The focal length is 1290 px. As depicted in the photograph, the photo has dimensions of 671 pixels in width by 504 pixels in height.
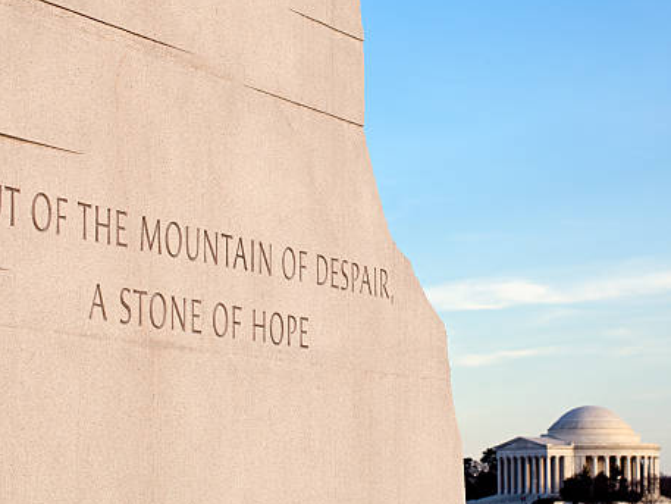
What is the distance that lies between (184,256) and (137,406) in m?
0.95

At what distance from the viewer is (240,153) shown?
312 inches

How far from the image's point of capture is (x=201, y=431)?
7291 mm

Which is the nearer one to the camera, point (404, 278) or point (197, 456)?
point (197, 456)

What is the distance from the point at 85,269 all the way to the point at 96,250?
0.43ft

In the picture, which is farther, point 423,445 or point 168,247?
point 423,445

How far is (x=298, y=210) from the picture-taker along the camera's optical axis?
8.42m

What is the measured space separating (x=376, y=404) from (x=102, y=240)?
2.76 meters

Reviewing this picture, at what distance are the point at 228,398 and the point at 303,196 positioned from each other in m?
1.61

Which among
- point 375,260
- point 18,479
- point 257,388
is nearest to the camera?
point 18,479

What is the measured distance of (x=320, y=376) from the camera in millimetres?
8362

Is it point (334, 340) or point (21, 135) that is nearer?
point (21, 135)

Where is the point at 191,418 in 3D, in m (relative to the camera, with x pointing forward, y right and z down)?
(7.22, -0.81, 0.93)

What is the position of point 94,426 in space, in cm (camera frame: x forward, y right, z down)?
(663, -124, 90)

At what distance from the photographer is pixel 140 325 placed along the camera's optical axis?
22.9ft

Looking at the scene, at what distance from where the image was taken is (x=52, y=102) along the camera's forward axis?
6.64 meters

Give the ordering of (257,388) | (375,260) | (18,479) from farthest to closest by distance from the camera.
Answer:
(375,260) > (257,388) > (18,479)

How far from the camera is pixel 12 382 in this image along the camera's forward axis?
6.20 m

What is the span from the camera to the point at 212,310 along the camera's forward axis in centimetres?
752

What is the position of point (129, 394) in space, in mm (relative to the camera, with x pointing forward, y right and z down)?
(6844, -1091, 756)

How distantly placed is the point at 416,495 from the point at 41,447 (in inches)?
141

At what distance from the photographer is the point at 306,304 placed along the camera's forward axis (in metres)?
8.37

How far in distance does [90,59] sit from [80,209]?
825 millimetres
